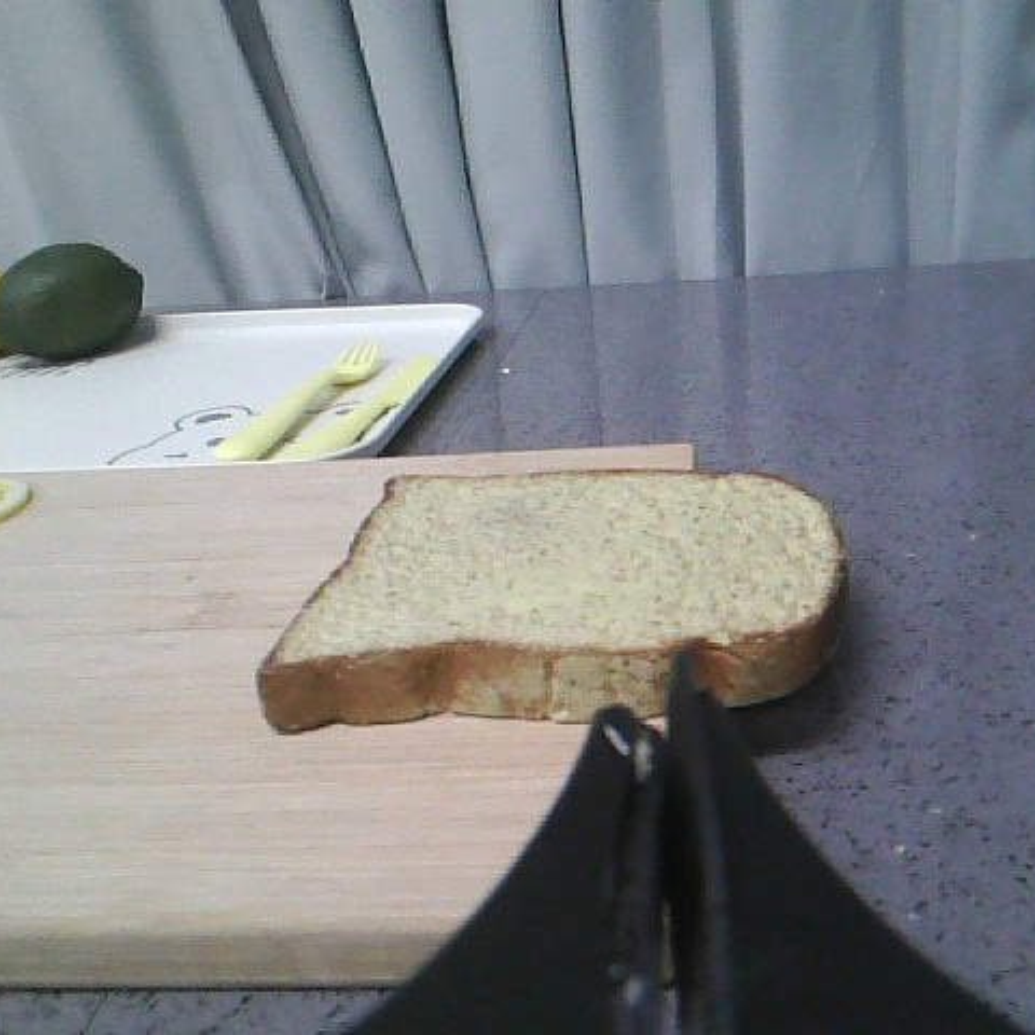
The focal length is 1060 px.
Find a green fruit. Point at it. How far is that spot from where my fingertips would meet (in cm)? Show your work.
Where the fingertips would meet: pixel (667, 783), depth ≈ 11.7 cm
Green fruit: pixel (70, 300), depth ≈ 62.3 cm
Ahead = object depth - fingertip depth = 62.3 - 11.7 = 50.6 cm
Right of the fingertips ≈ -33.4 cm
Down from the fingertips ≈ -14.3 cm
Straight-line distance = √(ahead² + right² + down²) = √(50.6² + (-33.4)² + (-14.3)²) = 62.3 cm
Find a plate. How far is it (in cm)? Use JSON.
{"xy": [145, 404], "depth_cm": 55.7}
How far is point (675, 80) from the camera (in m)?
0.71
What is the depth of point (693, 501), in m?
0.32
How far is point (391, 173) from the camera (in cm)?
75.3
